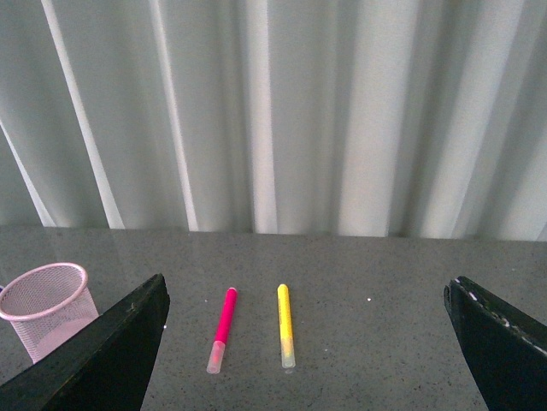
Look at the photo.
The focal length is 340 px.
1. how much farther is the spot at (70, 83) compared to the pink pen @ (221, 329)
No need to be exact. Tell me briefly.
Around 74 millimeters, I think.
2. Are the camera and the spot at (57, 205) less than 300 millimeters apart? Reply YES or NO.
NO
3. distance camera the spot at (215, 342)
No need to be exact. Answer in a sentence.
That's 423 millimeters.
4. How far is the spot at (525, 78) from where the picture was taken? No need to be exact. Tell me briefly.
Roughly 505 millimeters from the viewpoint.
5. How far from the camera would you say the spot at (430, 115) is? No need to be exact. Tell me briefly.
557 millimeters or so.
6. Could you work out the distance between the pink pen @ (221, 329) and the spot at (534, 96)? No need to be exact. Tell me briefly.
Somewhere around 580 millimeters.
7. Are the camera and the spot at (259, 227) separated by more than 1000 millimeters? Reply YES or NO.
NO
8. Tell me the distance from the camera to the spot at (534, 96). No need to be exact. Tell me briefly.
521 millimeters, roughly.
